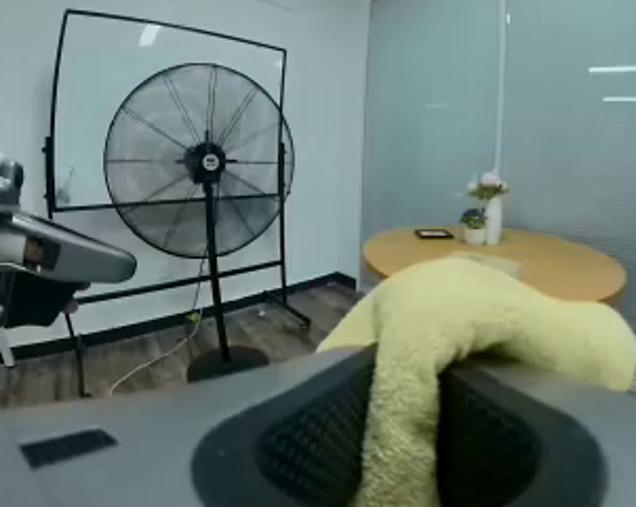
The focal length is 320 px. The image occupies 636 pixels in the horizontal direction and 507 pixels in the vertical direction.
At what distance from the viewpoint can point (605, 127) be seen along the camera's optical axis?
0.959 m

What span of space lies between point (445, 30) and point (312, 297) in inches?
83.51

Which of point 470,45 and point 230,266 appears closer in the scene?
point 470,45

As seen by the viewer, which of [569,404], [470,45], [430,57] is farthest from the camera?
[430,57]

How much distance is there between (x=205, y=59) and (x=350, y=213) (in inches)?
57.09

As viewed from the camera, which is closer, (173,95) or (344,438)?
(344,438)

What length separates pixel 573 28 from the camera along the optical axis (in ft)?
3.066

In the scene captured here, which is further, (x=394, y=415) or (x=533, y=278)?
(x=533, y=278)

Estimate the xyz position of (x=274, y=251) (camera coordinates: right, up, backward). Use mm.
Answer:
(-291, 11, -2216)

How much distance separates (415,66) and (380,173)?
2.578 feet

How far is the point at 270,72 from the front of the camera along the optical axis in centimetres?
171.1

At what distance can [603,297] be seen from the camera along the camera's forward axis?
0.634m

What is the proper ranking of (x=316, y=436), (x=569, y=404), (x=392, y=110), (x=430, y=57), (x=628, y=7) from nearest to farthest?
1. (x=569, y=404)
2. (x=316, y=436)
3. (x=628, y=7)
4. (x=430, y=57)
5. (x=392, y=110)

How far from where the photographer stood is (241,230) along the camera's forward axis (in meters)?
1.457

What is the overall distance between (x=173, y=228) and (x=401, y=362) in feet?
4.661

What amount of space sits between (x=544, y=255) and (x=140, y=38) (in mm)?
2144

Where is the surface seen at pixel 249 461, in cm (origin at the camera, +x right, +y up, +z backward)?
(-1.4, -3.7, -5.6)

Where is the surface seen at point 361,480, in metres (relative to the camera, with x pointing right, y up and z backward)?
(0.011, -0.084, -0.109)

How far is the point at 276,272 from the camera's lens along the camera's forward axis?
2449 mm

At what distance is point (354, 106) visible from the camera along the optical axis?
2.223 m

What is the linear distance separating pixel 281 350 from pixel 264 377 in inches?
73.36

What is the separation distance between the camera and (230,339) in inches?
77.58

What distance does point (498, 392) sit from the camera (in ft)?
0.236
